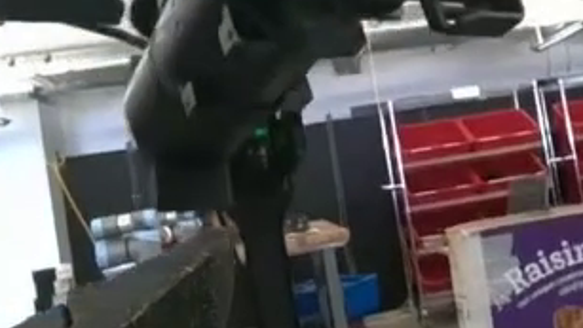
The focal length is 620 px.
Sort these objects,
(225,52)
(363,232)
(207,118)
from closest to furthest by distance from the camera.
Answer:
1. (225,52)
2. (207,118)
3. (363,232)

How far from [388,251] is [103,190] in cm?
206.5

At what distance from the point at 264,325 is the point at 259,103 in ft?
1.272

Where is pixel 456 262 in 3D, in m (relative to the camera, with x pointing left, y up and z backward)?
(-0.123, -0.073, -0.442)

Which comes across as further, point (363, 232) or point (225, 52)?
point (363, 232)

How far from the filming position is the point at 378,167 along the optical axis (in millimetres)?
4427

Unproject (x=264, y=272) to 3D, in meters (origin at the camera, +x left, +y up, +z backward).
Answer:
(0.022, -0.099, -0.571)

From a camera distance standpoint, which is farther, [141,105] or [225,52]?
[141,105]

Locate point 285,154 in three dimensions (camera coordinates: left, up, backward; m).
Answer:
(0.002, 0.005, -0.344)

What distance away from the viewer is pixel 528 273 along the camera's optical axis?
42.6cm

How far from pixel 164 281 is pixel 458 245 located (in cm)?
38.2

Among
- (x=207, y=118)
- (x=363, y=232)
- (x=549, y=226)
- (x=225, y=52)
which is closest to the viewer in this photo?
(x=225, y=52)

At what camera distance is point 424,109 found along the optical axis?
14.723 feet

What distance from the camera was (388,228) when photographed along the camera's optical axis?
4.365 m

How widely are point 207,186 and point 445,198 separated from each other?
12.914ft

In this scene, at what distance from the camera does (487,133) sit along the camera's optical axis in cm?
413.8

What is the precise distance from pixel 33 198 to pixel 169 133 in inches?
195.15

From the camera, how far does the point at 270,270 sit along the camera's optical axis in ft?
1.876

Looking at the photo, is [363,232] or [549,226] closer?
[549,226]

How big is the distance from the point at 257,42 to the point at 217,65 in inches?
1.03

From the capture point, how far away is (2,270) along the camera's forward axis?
4.783 meters

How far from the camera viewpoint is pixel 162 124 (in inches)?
10.33

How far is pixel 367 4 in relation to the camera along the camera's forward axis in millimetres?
187
